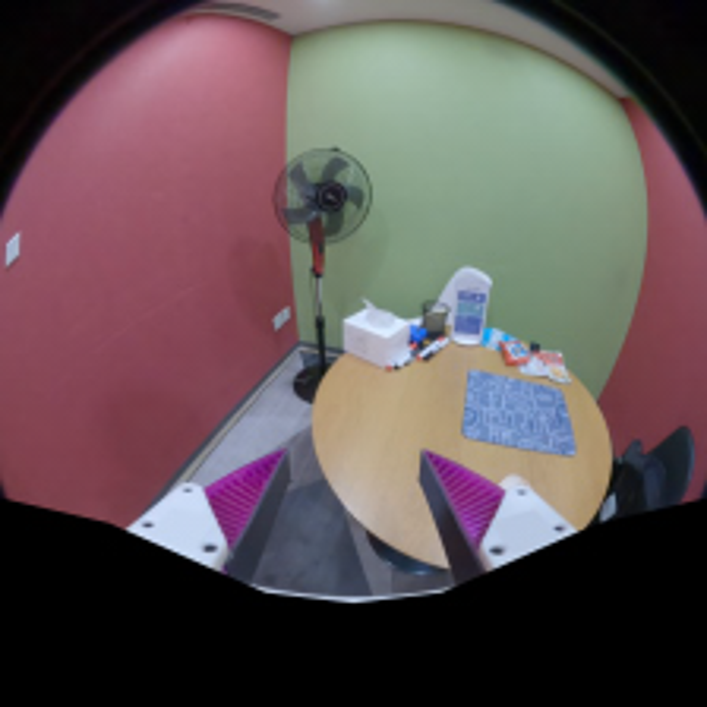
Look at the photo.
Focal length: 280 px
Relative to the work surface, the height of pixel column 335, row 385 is 0 mm.
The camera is 431 mm above the work surface.
